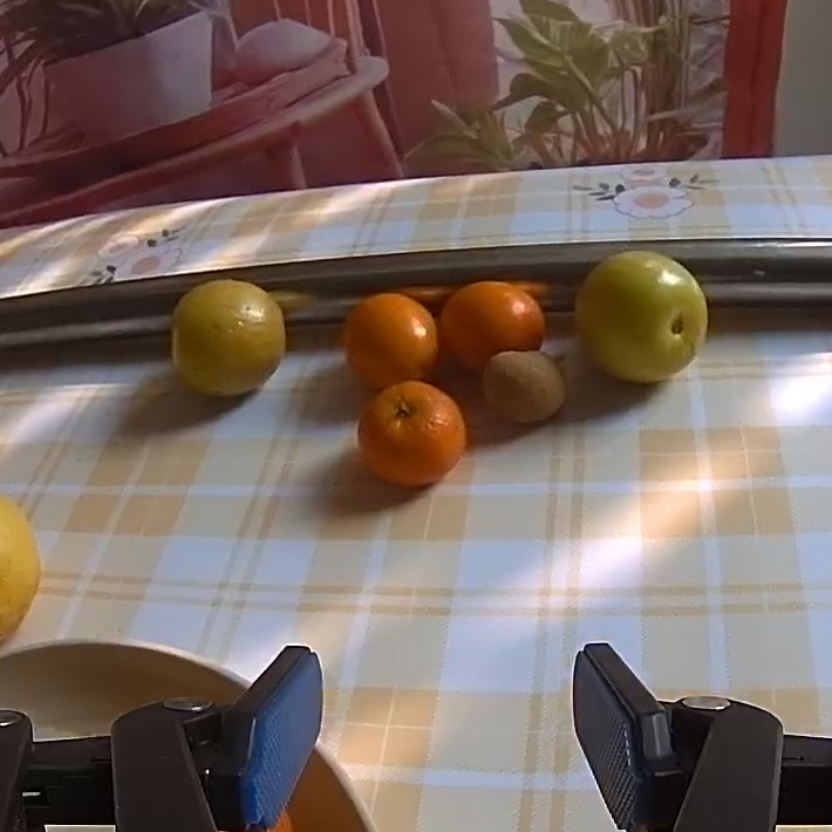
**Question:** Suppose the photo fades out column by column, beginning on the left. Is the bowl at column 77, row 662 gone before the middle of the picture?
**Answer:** yes

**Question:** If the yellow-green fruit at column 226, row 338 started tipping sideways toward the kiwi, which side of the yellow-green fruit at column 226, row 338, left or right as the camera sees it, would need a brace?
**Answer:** right

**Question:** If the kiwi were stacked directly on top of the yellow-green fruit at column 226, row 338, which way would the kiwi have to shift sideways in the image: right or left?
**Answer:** left

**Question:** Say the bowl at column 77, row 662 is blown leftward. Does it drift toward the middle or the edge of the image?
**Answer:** the edge

